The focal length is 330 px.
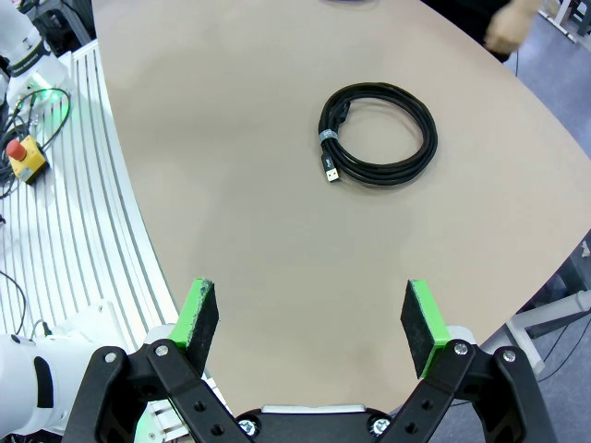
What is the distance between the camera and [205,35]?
1.609 ft

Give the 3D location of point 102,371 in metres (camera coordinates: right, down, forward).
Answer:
(-0.056, 0.040, 0.078)

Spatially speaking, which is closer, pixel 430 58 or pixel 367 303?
pixel 367 303

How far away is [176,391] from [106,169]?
2.048 ft

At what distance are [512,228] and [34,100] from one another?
41.45 inches

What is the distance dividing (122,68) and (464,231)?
581 millimetres

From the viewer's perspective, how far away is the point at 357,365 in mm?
297

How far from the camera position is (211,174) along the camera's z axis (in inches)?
14.99

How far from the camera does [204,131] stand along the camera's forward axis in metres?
0.406

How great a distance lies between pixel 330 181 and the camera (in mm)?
367

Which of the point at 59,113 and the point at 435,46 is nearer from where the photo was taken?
the point at 435,46

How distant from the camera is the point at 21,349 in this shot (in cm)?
25.7

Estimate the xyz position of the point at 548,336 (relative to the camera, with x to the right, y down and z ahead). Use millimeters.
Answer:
(1032, 438, 1044)

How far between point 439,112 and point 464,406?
1080 millimetres

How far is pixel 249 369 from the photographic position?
300mm

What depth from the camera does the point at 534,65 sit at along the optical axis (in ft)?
5.478

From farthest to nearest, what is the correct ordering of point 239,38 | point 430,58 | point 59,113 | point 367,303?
point 59,113 > point 239,38 > point 430,58 > point 367,303

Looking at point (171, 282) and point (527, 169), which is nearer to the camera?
point (171, 282)

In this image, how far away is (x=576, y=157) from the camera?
369mm

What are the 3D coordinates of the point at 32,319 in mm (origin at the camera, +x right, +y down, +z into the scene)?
(-494, 168, 466)

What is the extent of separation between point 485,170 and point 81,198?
67.9cm

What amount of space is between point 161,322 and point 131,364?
41.0 centimetres

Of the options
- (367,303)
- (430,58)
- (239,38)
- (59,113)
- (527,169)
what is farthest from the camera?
(59,113)
